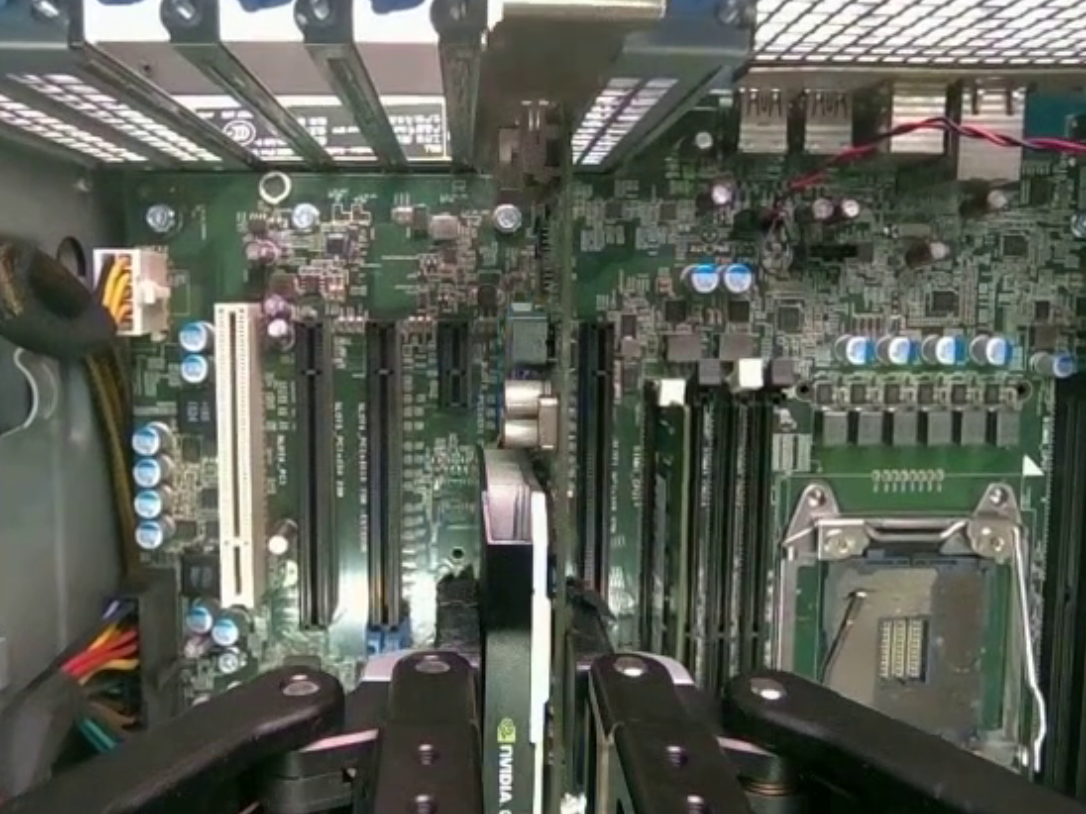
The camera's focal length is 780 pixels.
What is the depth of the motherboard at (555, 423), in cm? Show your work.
True span ≈ 27.5 cm
Endpoints: (135, 391), (1050, 461)
Apparent span = √((1050 - 135)² + (461 - 391)²) = 918 px
Distance = focal length × true span / apparent span = 780 × 27.5 / 918 = 23.4 cm
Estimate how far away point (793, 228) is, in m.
0.23
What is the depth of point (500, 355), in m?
0.23
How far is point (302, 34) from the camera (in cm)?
11.7
